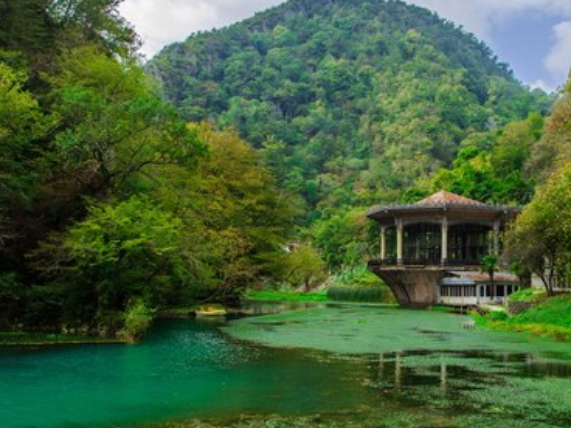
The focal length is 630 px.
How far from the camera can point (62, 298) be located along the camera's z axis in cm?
2078

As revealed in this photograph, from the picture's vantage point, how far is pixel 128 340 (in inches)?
781

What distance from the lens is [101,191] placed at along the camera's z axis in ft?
75.7

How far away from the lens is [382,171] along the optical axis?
6834 centimetres

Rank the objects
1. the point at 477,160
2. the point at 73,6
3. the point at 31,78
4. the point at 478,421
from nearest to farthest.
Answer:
the point at 478,421 < the point at 31,78 < the point at 73,6 < the point at 477,160

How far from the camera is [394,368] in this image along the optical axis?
14.0 m

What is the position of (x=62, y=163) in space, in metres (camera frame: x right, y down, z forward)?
(-7.47, -1.69, 21.98)

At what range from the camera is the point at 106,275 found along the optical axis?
2055 cm

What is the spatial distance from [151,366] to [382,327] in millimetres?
11596

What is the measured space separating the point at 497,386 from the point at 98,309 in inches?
538

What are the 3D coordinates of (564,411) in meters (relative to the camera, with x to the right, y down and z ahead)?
(4.24, 3.01, 9.30)

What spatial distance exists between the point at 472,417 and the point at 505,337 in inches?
495

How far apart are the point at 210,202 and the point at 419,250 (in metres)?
18.1

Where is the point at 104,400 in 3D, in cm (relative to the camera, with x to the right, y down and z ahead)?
(-305, 317, 1091)

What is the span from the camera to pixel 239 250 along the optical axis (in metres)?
32.2

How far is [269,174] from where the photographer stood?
3948 cm

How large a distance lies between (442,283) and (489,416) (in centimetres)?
2937

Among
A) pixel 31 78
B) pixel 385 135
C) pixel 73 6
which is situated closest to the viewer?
pixel 31 78

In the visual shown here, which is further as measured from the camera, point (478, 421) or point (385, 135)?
point (385, 135)

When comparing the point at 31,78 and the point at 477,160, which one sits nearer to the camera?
the point at 31,78

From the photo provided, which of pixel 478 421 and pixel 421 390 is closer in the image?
pixel 478 421

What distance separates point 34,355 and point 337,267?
44.2m

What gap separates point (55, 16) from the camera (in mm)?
28135
